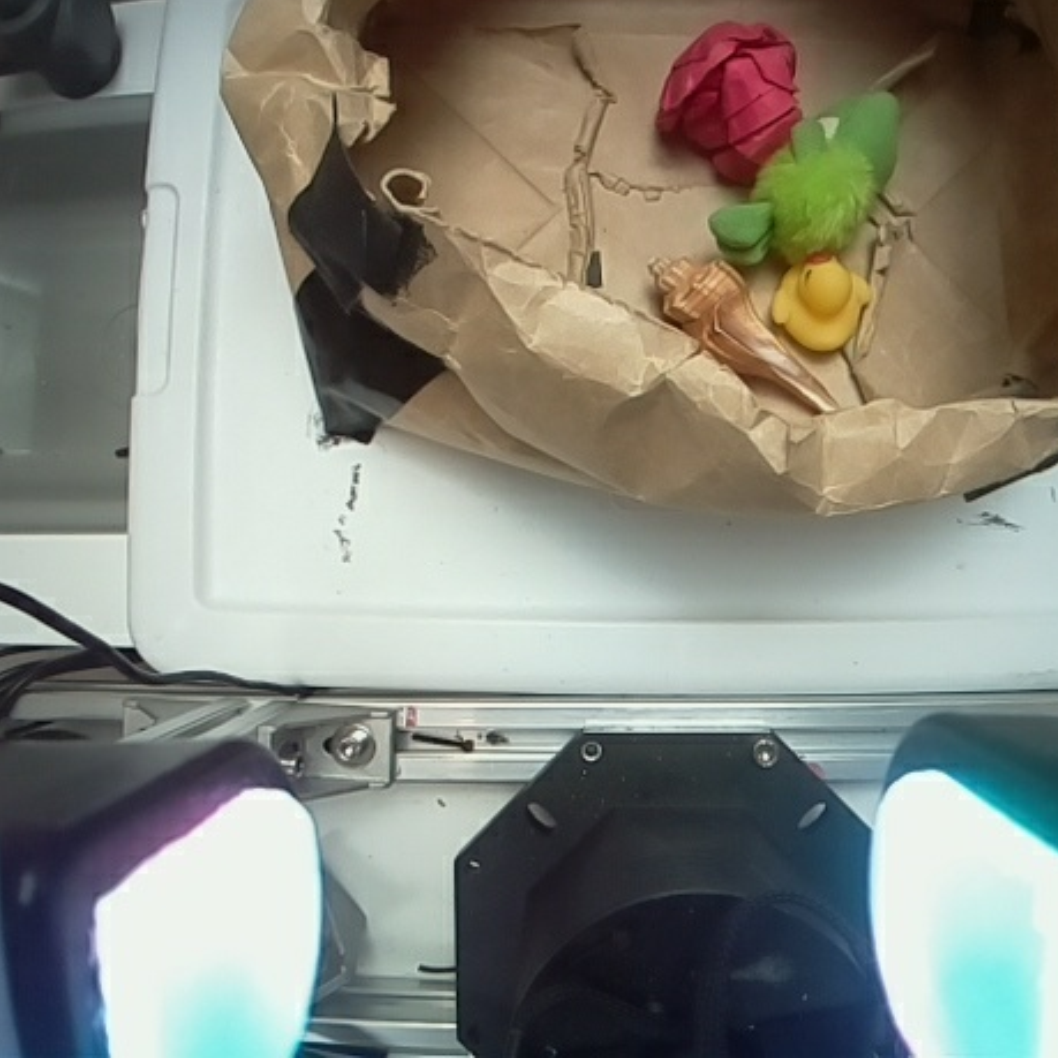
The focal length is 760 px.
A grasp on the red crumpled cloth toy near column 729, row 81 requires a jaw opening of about 1.9 inches.
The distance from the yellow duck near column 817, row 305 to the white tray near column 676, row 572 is 4.3 inches.
